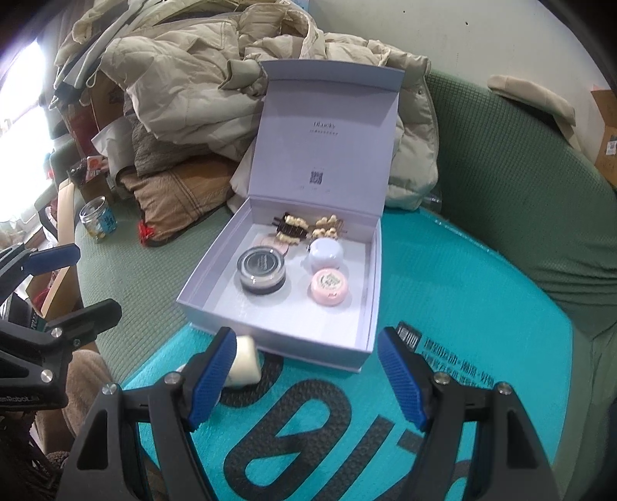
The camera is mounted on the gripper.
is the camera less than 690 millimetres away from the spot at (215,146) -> yes
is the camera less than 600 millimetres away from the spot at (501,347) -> yes
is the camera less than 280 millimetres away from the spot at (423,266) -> no
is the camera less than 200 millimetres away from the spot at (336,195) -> no
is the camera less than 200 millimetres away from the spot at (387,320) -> no
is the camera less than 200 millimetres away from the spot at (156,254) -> no
